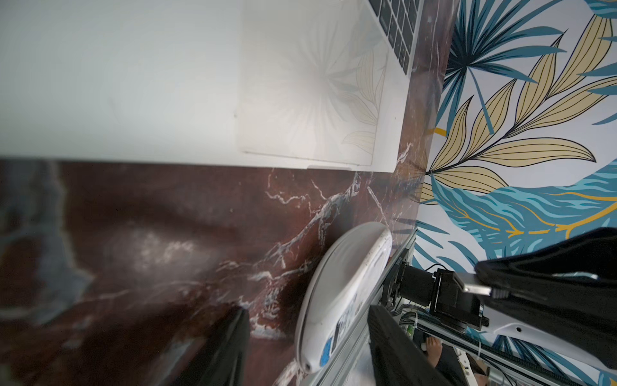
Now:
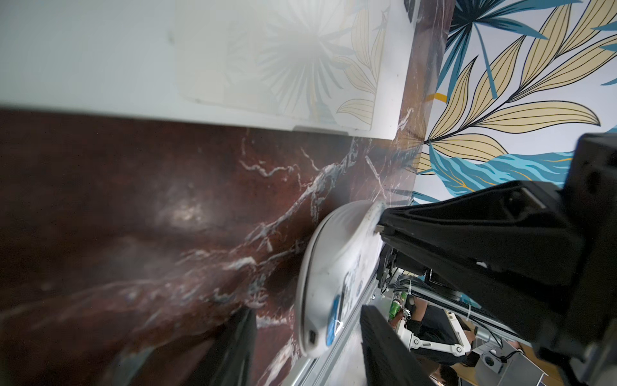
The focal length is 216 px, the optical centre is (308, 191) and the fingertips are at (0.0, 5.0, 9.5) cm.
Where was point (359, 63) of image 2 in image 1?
[363, 98]
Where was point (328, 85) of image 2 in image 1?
[334, 118]
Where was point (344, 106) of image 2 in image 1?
[348, 137]
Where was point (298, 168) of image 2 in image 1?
[309, 197]
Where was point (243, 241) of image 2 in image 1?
[264, 257]
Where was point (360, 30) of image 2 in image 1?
[364, 70]
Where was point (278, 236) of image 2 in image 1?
[290, 255]
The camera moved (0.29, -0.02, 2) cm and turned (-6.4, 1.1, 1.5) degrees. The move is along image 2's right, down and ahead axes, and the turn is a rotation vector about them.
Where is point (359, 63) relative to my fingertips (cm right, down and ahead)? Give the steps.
In image 1: (363, 98)
Lens distortion: small
Corrected for the turn = (363, 98) rotated by (6.4, -1.1, -1.5) degrees = (359, 67)
Parallax in y = 67 - 63 = 4 px, too small to triangulate
Depth by eye ≈ 12.1 cm
Right of the camera ≈ 2.8 cm
Down from the camera ≈ -6.8 cm
From the fingertips = (right, down, depth) - fingertips = (2.8, -6.8, 12.1) - (0.0, 5.0, 9.5) = (2.8, -11.8, 2.6) cm
Between the fingers? no
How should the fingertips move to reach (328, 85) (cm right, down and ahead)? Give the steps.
In image 1: (334, 118)
Lens distortion: small, but non-square pixels can throw off triangulation
Depth by eye ≈ 10.0 cm
Right of the camera ≈ 0.9 cm
Down from the camera ≈ -4.6 cm
From the fingertips = (right, down, depth) - fingertips = (0.9, -4.6, 10.0) - (0.0, 5.0, 9.5) = (0.9, -9.6, 0.5) cm
Between the fingers? no
